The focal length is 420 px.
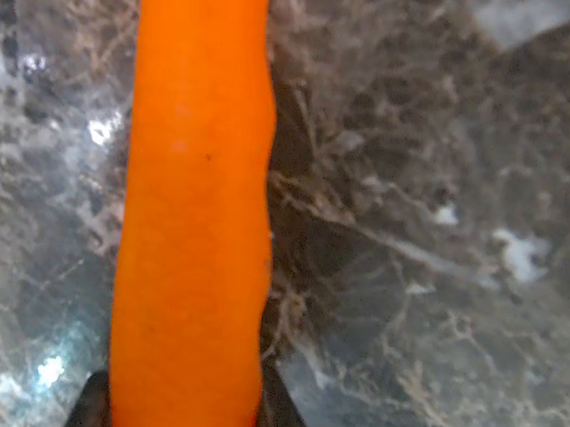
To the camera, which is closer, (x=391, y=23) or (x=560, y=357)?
(x=391, y=23)

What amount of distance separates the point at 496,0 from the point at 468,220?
0.036m

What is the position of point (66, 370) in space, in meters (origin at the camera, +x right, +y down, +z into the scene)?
(-0.052, 0.035, 0.095)

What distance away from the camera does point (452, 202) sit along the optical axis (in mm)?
86

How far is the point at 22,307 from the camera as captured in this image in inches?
3.39

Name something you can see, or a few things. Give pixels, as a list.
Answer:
- smooth orange handle [201,105]

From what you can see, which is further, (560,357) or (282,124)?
(560,357)

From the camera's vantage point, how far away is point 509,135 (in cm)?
8.2

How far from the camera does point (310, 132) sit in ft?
0.252

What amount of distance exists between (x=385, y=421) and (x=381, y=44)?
0.080m

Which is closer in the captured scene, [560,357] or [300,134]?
[300,134]

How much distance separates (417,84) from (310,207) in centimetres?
2.7

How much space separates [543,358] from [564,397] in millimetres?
12

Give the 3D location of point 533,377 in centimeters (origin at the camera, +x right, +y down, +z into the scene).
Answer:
(5.0, 3.1, 10.8)

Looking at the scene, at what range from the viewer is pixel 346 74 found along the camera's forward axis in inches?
2.87

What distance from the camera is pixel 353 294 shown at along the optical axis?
0.094m

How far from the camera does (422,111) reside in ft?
0.255

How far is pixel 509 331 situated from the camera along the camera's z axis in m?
0.102
